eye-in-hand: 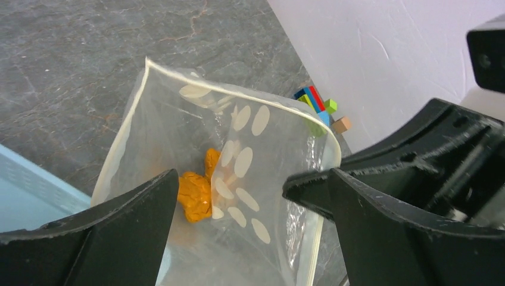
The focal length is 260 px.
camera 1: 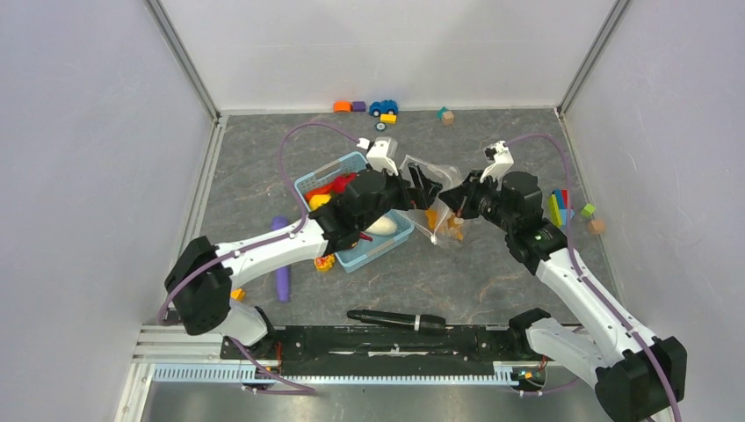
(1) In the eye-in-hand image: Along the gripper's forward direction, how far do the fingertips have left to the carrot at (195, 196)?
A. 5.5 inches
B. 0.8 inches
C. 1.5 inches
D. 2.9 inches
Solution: D
